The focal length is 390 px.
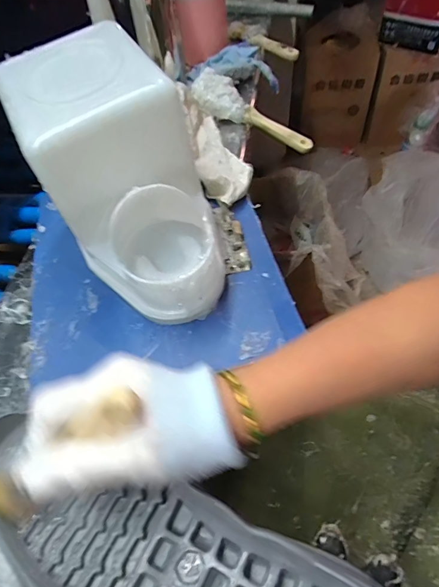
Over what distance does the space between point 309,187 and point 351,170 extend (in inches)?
14.88

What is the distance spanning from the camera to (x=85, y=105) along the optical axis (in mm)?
304

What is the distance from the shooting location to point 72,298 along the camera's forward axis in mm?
405

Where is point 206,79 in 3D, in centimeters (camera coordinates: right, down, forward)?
(-1.9, -30.2, 56.0)

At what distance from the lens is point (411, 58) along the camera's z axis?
1.301m

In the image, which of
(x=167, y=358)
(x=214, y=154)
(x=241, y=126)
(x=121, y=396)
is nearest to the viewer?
(x=121, y=396)

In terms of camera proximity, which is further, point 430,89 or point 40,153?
point 430,89

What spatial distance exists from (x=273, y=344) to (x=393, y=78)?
141.1 cm

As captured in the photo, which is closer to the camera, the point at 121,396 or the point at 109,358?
the point at 121,396

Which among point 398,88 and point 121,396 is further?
point 398,88

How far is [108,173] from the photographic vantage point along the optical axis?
12.89 inches

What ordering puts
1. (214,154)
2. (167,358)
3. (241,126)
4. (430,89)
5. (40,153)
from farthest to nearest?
1. (430,89)
2. (241,126)
3. (214,154)
4. (167,358)
5. (40,153)

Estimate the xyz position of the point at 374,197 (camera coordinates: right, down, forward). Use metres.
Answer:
(0.468, -0.290, 1.195)

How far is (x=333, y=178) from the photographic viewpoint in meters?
1.260

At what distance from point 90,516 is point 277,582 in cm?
13.5

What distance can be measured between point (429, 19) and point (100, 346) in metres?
1.478

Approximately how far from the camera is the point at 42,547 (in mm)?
261

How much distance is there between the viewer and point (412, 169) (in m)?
1.160

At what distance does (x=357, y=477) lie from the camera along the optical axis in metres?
0.382

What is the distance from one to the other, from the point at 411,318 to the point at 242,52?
555 mm

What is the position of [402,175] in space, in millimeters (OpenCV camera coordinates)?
(539, -346, 1170)

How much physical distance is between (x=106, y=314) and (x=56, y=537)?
0.645 ft

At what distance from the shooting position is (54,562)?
256mm
